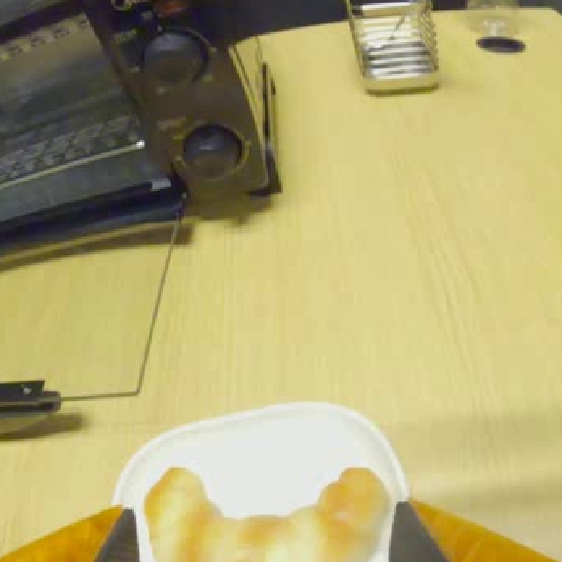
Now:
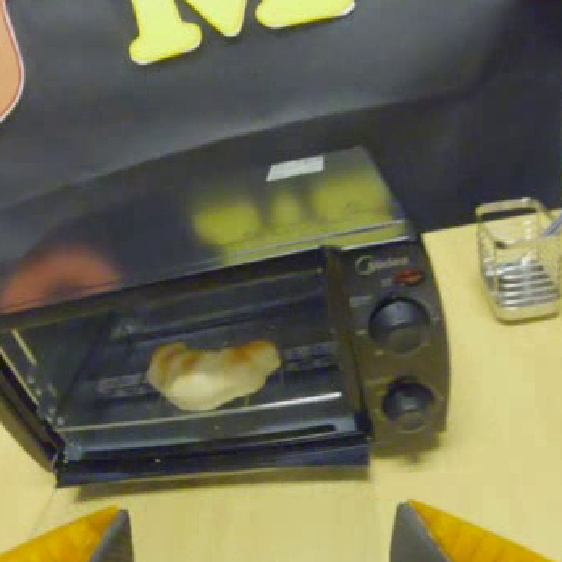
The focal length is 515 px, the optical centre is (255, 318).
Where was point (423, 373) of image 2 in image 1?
[227, 118]
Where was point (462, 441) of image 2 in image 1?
[296, 204]
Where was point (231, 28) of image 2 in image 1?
out of view
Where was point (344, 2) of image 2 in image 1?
out of view
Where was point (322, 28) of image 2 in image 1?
out of view
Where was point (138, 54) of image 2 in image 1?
out of view
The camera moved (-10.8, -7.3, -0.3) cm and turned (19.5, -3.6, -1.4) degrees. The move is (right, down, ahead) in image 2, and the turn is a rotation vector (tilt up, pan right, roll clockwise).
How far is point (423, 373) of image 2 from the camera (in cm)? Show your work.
Match in image 1: (227, 118)
Lens distortion: too large to triangulate
Depth: about 32.5 cm
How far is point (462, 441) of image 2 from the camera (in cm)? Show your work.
Match in image 1: (296, 204)
Lens distortion: too large to triangulate
Depth: about 35.6 cm
